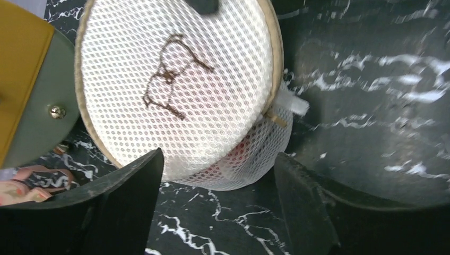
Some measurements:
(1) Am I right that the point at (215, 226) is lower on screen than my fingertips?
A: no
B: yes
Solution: B
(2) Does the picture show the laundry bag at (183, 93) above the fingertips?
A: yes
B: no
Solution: A
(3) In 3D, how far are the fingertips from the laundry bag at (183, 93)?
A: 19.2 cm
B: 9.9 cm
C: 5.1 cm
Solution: C
